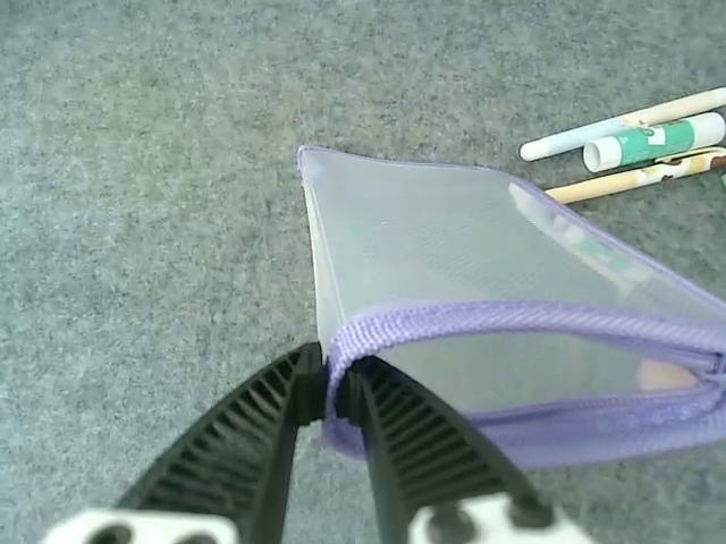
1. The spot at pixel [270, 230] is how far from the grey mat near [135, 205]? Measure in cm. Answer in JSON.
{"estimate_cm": 8}
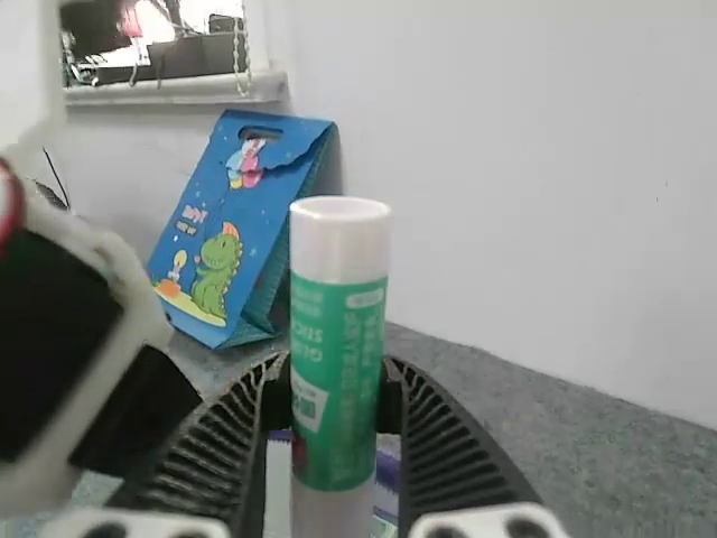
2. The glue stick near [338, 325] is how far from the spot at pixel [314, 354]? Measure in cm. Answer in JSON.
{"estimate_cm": 1}
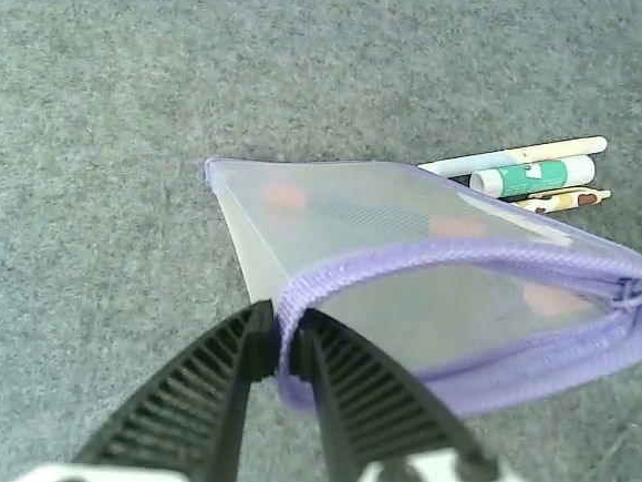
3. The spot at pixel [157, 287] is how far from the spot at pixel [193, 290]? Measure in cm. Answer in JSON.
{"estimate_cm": 2}
